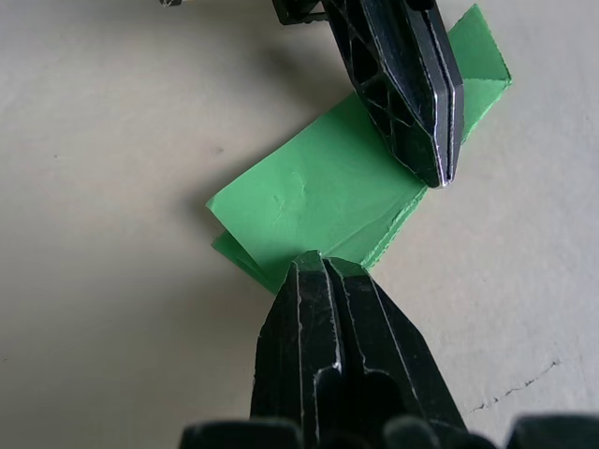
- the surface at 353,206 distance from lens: 11.7 cm
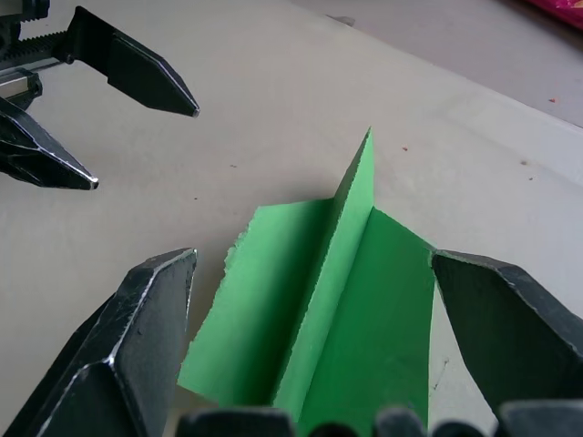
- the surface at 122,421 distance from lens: 6.2 cm
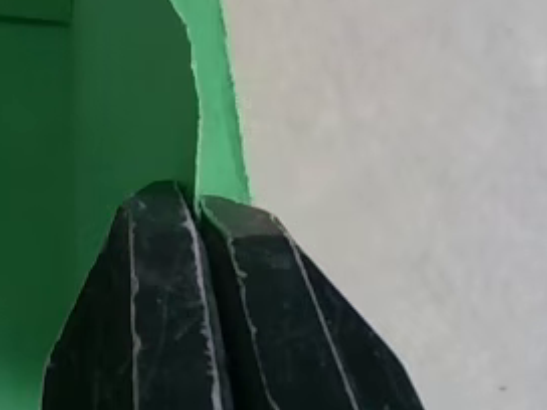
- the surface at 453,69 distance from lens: 17.8 cm
